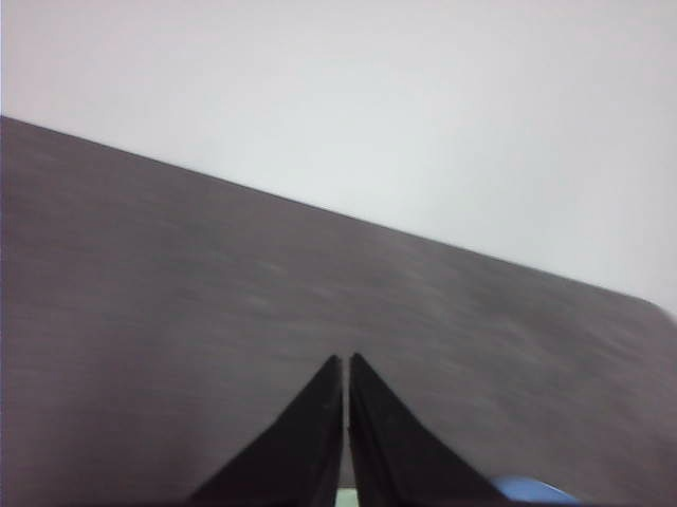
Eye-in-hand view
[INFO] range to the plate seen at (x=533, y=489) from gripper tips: 44.3 cm
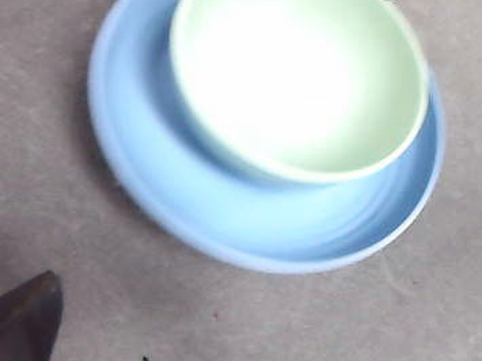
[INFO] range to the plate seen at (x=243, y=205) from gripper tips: 21.2 cm
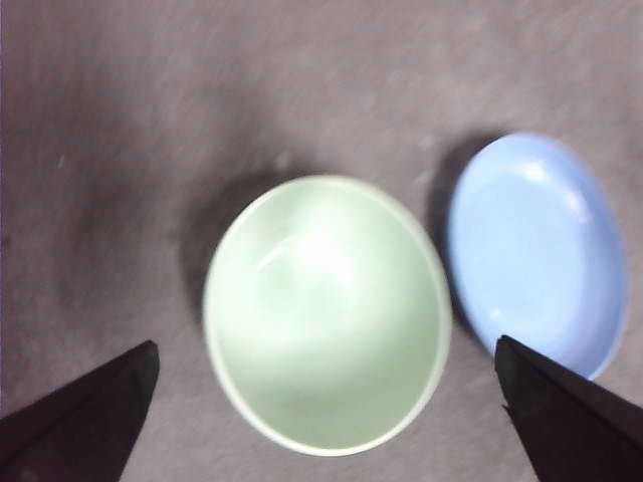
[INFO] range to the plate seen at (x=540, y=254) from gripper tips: 31.6 cm
